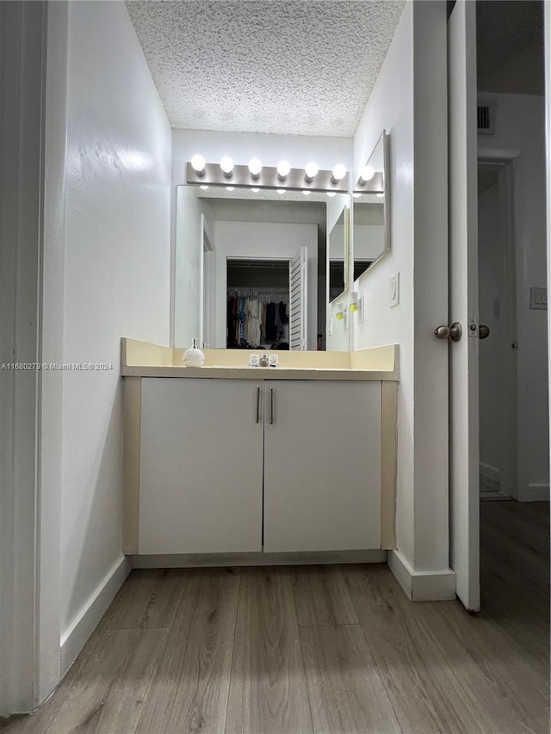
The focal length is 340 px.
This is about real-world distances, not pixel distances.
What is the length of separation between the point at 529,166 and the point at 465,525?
219 centimetres

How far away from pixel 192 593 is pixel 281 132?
7.64 feet

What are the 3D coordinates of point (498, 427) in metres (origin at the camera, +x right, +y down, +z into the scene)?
(1.47, 0.40, 2.25)

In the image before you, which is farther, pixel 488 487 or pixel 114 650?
pixel 488 487

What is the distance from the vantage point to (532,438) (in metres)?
2.07

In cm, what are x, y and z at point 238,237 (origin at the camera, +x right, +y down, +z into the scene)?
(-22, -75, 197)

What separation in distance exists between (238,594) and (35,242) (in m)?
1.24

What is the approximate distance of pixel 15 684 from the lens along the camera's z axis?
2.56ft

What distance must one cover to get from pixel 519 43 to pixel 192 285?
196 cm

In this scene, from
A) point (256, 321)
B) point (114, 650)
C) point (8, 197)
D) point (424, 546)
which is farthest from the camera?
point (256, 321)

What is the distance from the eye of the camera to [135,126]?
1396 millimetres

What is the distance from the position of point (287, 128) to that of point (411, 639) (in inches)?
94.2

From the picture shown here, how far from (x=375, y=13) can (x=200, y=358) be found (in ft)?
5.01

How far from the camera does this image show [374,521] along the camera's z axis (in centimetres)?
135

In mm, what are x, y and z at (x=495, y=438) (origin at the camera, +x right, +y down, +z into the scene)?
(1525, 495, 2367)

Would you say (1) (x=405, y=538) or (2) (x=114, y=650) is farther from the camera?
(1) (x=405, y=538)

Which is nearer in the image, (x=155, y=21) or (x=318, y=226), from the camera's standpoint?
(x=155, y=21)

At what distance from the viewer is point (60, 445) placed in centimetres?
86

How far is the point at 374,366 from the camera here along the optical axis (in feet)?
4.96

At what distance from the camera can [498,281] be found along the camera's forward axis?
2398 millimetres

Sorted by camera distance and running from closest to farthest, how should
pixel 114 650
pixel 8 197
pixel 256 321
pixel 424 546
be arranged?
pixel 8 197 < pixel 114 650 < pixel 424 546 < pixel 256 321

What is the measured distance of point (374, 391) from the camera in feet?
4.46

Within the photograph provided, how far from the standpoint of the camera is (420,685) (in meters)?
0.84
